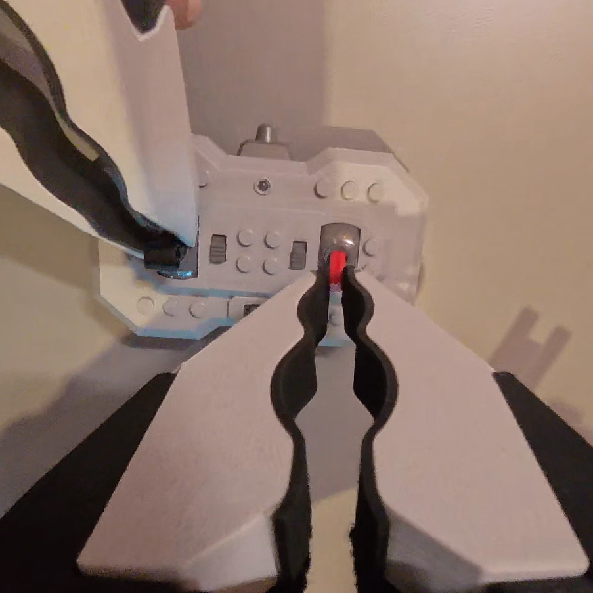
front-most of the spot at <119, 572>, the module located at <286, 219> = the spot at <119, 572>
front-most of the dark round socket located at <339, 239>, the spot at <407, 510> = the spot at <407, 510>
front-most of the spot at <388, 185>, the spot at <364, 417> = the spot at <388, 185>
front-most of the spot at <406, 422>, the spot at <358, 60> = the spot at <406, 422>
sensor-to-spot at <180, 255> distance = 15.1 cm
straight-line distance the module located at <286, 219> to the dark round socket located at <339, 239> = 1.7 cm
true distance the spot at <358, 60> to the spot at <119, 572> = 17.1 cm
